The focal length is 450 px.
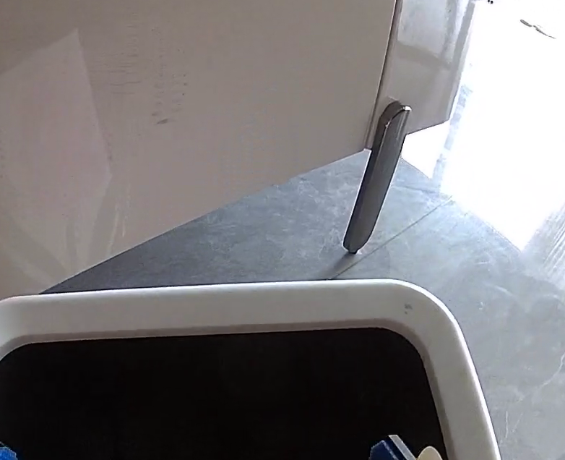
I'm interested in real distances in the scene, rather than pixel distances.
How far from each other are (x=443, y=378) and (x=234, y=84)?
235mm

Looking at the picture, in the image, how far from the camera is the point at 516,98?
125.0 cm

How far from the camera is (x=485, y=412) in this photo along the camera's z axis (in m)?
0.14

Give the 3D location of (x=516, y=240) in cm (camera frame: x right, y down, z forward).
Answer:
(40.2, -0.3, 68.4)

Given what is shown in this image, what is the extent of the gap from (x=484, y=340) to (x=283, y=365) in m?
0.44

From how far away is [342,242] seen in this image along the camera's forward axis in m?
0.61

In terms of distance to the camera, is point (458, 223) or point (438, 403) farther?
point (458, 223)

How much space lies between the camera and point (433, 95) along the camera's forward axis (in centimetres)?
49.7

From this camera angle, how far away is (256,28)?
0.28m

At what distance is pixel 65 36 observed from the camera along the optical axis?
20.0cm

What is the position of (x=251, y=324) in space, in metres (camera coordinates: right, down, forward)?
(-0.011, 0.035, 0.161)

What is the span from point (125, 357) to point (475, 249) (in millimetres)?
606

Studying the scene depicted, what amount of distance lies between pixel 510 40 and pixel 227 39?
2.25 meters

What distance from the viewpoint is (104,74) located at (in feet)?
0.76

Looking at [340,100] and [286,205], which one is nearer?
[340,100]

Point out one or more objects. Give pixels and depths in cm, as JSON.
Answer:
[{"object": "cabinet", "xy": [87, 89], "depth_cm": 22.9}, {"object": "white bin", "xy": [196, 302], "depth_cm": 16.0}]

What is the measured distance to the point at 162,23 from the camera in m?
0.23

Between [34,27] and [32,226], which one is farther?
[32,226]
